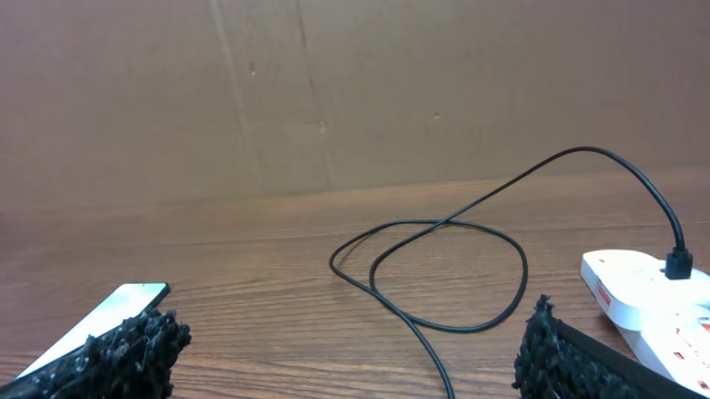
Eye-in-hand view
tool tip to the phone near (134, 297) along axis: 27.3 centimeters
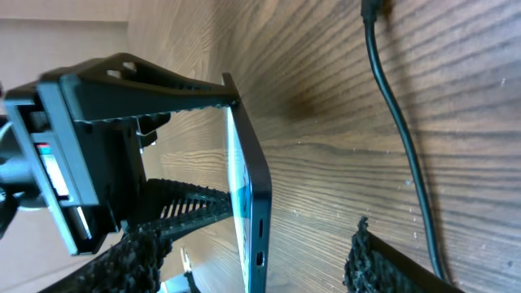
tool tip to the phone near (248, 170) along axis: 0.9 centimeters
